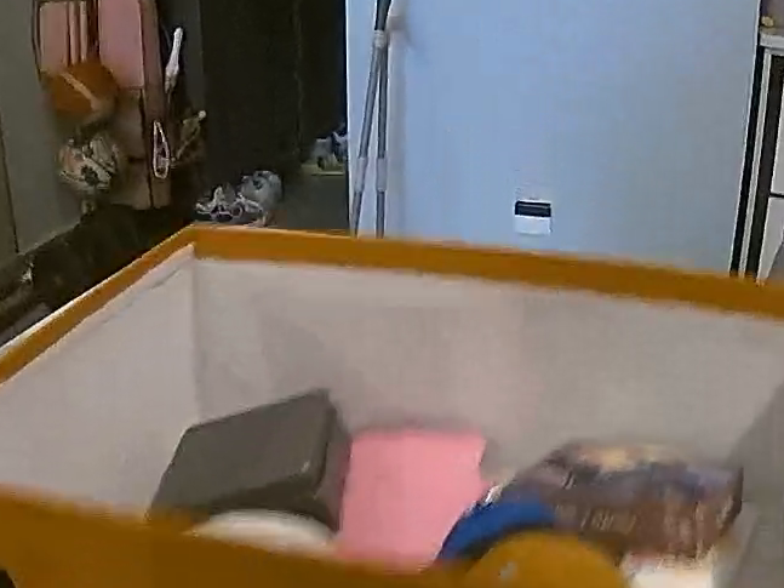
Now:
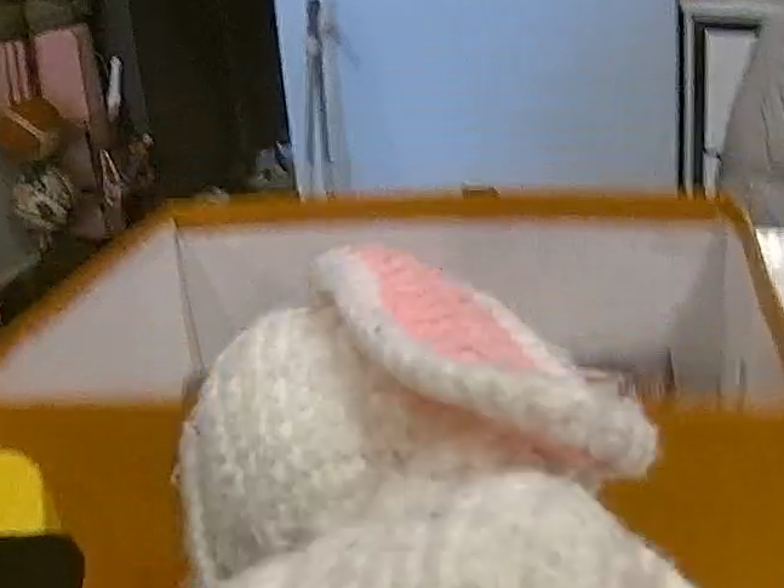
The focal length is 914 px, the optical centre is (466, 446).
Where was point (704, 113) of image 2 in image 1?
[773, 154]
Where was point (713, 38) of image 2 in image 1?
out of view
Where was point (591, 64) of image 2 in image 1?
[663, 91]
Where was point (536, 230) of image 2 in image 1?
[608, 308]
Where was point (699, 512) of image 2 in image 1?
out of view
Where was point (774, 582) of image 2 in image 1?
out of view
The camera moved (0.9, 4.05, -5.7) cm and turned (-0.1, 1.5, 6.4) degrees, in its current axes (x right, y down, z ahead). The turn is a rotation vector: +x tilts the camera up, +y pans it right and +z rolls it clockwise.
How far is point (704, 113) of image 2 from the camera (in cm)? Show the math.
In image 1: (773, 154)
Lens distortion: too large to triangulate
Depth by eye ≈ 191.6 cm
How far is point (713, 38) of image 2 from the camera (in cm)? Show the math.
In image 1: out of view, so can't triangulate
Depth by eye ≈ 181.7 cm
